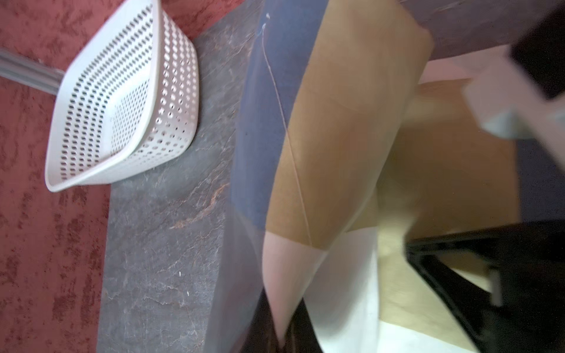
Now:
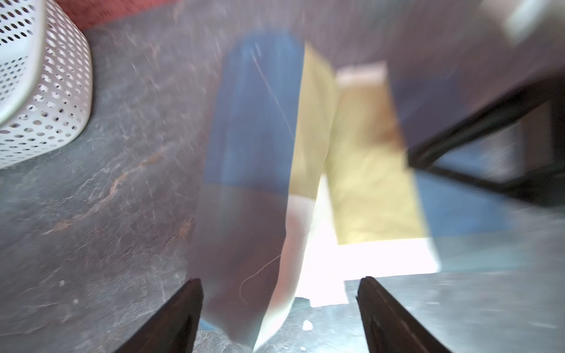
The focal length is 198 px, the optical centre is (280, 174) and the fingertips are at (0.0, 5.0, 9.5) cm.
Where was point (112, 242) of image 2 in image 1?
[212, 251]
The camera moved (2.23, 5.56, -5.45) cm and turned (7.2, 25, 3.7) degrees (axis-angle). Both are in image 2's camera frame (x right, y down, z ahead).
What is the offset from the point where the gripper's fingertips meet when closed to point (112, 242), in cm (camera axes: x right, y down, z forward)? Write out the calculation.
In image 1: (212, 251)
Lens distortion: small
With the camera's turn undone = (212, 251) rotated by (-7.2, -25, -3.7) degrees = (87, 322)
Shift in y = 322 - 242 = 80 px
Pixels from centre = 322 - 174 = 148 px
Depth = (focal length × move down - pixels from centre × move ahead) / shift = (198 × 5.56 - 148 × (-5.45)) / 80 = (1100.88 - (-806.6)) / 80 = 1907.48 / 80 = 23.8 cm
Right of the camera ≈ -20.3 cm
Down from the camera ≈ 7.7 cm
From the fingertips = (right, down, depth) - fingertips = (-20.3, 7.7, 23.8) - (0.0, 5.0, 9.5) = (-20.3, 2.7, 14.3) cm
Between the fingers? no
